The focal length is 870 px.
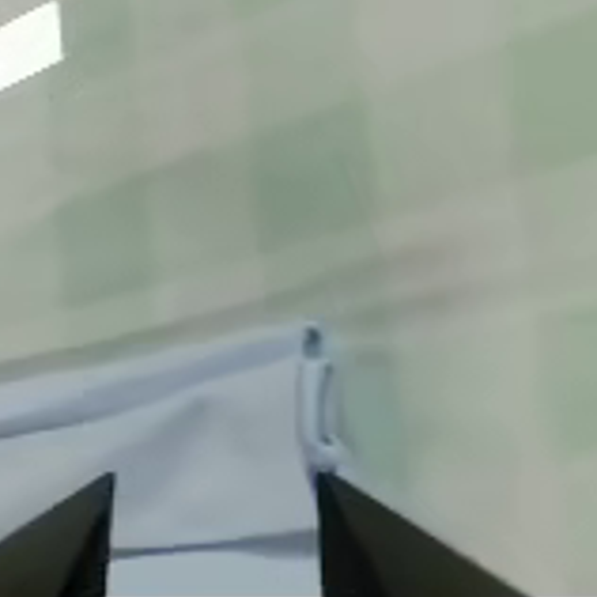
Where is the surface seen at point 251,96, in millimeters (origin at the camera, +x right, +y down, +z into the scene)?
(-15, -65, 281)

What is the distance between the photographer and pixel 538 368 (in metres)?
0.240

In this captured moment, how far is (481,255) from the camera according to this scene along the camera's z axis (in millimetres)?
248

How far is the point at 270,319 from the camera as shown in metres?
0.272

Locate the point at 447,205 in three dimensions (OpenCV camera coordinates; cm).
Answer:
(4.2, -2.6, 25.3)

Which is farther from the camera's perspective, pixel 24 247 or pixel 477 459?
pixel 24 247

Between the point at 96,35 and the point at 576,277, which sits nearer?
the point at 576,277

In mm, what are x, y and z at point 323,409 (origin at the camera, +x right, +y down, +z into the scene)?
(7, 33, 261)

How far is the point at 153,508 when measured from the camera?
0.283 metres

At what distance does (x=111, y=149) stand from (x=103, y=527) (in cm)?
16.6

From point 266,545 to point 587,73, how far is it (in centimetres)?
16.2

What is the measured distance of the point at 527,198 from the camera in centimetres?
24.4

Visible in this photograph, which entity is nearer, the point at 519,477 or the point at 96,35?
the point at 519,477

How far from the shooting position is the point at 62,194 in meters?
0.309

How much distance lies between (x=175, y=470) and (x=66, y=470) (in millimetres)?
45

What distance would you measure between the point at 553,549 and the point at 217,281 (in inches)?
4.98

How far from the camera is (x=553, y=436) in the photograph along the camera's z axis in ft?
0.773

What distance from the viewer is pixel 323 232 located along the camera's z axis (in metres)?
0.267

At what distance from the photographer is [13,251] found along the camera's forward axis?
1.036ft

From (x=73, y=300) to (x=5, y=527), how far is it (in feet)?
0.287
